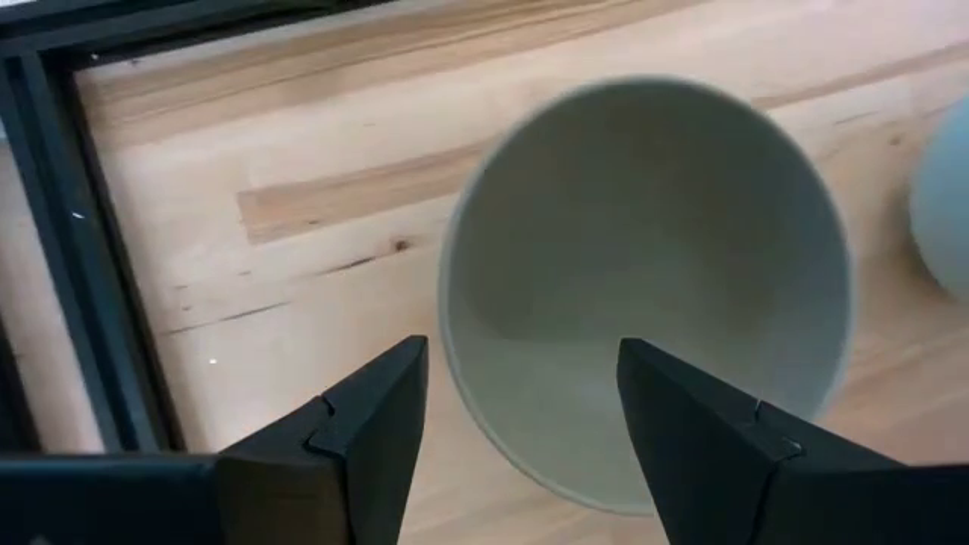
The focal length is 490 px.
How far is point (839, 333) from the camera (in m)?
0.184
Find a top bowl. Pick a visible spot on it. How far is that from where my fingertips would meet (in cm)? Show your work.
Where the fingertips would meet: at (533, 363), depth ≈ 11.0 cm
Top bowl: at (694, 267), depth ≈ 22.0 cm
Ahead = object depth − fingertip depth = 22.0 − 11.0 = 11.0 cm
Right of the fingertips ≈ 8.3 cm
Down from the fingertips ≈ -2.4 cm
Distance = √(ahead² + right² + down²) = √(11.0² + 8.3² + (-2.4)²) = 14.0 cm
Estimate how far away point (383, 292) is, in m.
0.229
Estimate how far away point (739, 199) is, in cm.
19.5
